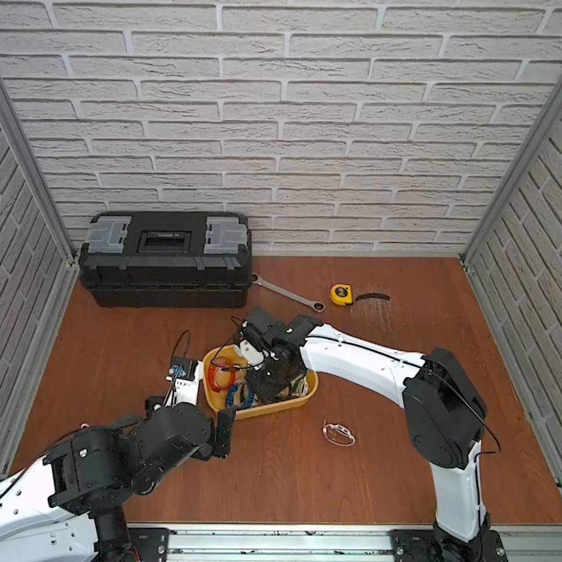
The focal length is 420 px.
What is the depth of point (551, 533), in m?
0.79
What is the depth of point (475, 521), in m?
0.63
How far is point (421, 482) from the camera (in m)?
0.84
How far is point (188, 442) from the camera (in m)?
0.48
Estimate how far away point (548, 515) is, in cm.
80.3
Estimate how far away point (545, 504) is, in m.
0.82
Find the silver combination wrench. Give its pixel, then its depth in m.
(318, 306), 1.110 m
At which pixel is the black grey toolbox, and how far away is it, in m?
(174, 259), 0.976 m
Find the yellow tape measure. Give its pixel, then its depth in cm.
(340, 294), 110.9 cm
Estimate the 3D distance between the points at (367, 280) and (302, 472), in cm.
56.5
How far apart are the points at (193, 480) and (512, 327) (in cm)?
87.1
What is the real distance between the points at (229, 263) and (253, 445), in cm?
40.7
